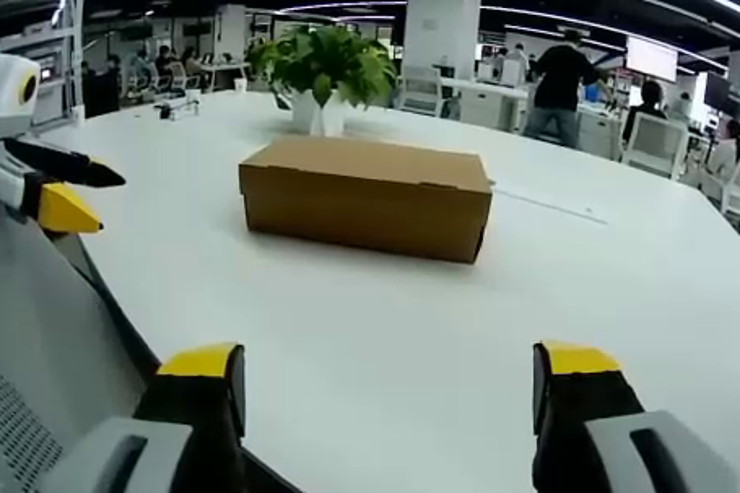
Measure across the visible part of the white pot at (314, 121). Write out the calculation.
Physical size ≈ 14.0 cm
Edges: (292, 112), (344, 115)
Size in the image = √((344 - 292)² + (115 - 112)²) = 52 px
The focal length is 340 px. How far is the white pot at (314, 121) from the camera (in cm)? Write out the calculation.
Distance = focal length × physical size / size in the image = 340 × 14.0 / 52 = 91.5 cm
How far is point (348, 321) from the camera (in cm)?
29.6
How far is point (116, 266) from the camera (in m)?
0.312
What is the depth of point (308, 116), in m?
0.858
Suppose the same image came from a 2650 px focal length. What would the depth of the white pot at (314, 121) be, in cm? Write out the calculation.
Distance = focal length × physical size / size in the image = 2650 × 14.0 / 52 = 713.5 cm
